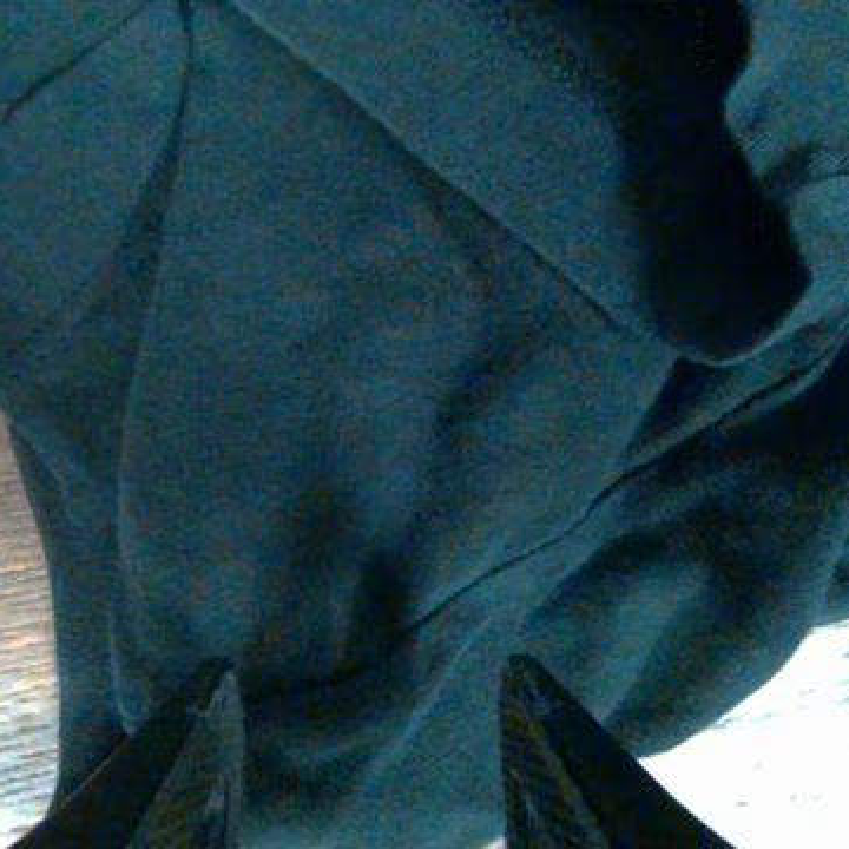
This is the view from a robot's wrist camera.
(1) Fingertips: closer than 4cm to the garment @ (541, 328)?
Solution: no
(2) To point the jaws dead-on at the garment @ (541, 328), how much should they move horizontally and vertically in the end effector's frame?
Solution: 2.8cm right, 3.1cm up
